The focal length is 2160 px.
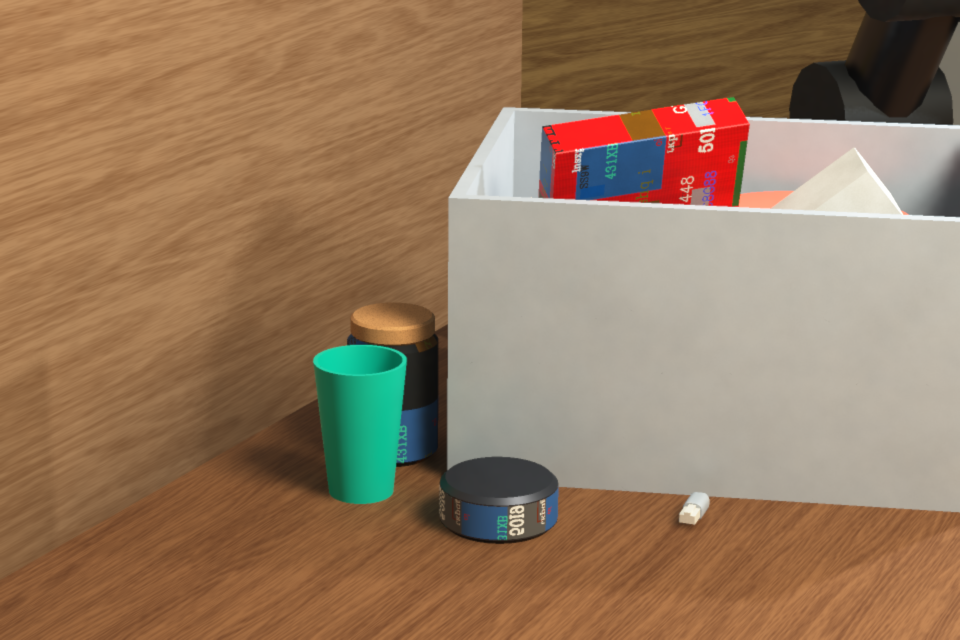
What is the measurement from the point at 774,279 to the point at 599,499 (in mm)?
209

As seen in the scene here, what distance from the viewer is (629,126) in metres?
1.652

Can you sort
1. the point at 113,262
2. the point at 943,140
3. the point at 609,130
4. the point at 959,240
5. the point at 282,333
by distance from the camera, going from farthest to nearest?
the point at 282,333 → the point at 113,262 → the point at 943,140 → the point at 609,130 → the point at 959,240

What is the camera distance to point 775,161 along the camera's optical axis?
1815mm

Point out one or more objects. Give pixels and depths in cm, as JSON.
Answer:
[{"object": "cup", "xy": [360, 419], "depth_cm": 155.8}, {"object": "box", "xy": [649, 156], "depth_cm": 165.3}]

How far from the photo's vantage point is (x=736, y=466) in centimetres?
159.5

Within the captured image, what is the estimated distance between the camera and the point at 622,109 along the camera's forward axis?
510.9 centimetres

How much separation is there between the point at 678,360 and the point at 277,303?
81.7 centimetres

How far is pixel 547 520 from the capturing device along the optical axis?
1.530m

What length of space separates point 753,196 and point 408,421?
14.41 inches

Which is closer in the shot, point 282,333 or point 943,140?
point 943,140

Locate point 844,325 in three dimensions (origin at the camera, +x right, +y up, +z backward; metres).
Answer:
(0.261, -0.004, -1.550)

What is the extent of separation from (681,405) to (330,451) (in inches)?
10.21

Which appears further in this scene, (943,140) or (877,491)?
(943,140)

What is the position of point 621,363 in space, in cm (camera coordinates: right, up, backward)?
(10.4, -3.2, -158.3)

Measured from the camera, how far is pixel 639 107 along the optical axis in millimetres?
5147

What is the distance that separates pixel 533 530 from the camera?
4.994 feet

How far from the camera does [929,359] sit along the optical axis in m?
1.549
